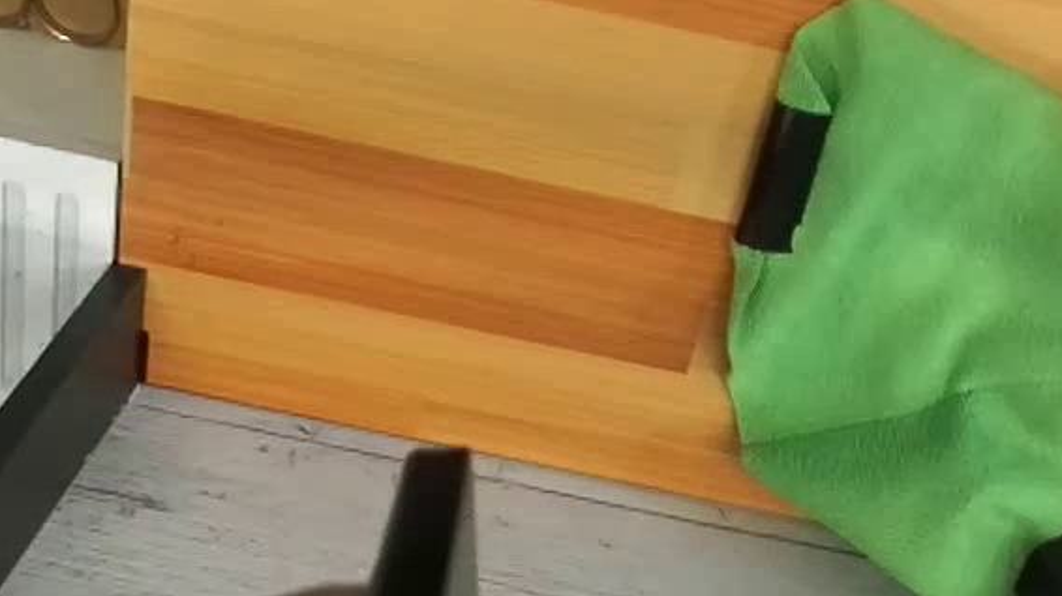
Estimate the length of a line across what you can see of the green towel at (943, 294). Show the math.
True size ≈ 17.9 cm
Edges: (815, 516), (1057, 98)
Apparent size = √((1057 - 815)² + (516 - 98)²) = 483 px
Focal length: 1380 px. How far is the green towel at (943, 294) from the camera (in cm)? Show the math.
Distance = focal length × true size / apparent size = 1380 × 17.9 / 483 = 51.1 cm
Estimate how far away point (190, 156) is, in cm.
49.5
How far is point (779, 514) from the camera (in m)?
0.565
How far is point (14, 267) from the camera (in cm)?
51.1
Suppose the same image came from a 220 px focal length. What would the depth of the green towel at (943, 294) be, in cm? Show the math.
Distance = focal length × true size / apparent size = 220 × 17.9 / 483 = 8.2 cm
